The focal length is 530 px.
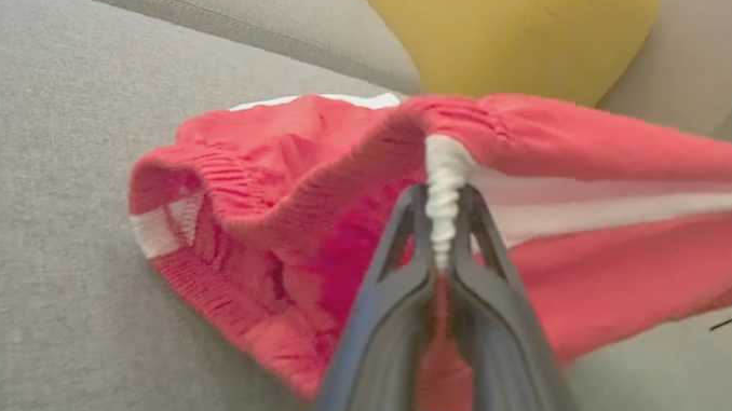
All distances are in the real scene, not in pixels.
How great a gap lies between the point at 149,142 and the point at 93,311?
100 millimetres

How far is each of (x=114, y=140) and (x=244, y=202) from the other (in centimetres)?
11.8

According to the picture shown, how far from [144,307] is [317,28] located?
52.6cm

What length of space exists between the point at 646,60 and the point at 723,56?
5.19 inches

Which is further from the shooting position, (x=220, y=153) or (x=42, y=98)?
(x=42, y=98)

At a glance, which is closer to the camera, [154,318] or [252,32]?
[154,318]

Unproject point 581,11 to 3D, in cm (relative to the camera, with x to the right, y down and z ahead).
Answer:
(32.0, -29.0, 73.2)

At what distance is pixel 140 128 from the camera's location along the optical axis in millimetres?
269

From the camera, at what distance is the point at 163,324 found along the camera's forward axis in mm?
200

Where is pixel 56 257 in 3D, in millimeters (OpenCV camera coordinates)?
(-106, 17, 197)

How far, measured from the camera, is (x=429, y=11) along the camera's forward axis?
0.862 m

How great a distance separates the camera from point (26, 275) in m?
0.187

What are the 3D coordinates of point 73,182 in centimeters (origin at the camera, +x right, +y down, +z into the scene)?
(-11.5, -1.0, 22.3)

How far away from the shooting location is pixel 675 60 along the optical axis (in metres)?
0.845

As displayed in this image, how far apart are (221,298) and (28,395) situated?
6.0 cm

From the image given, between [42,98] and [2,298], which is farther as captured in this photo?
[42,98]

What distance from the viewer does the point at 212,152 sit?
0.606ft

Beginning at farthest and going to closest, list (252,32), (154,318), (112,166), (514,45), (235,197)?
(514,45)
(252,32)
(112,166)
(154,318)
(235,197)

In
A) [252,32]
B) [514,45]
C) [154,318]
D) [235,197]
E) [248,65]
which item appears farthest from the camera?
[514,45]

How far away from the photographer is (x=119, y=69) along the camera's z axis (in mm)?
300

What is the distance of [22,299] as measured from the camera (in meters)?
0.181

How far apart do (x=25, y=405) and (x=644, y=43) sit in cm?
101.0

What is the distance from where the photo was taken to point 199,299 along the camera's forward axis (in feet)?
0.656
